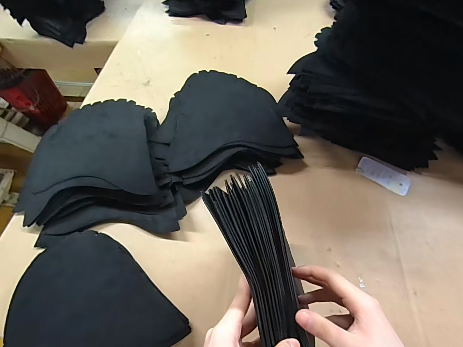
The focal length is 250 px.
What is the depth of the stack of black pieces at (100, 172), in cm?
51.1
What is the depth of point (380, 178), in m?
0.517
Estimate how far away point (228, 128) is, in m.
0.523
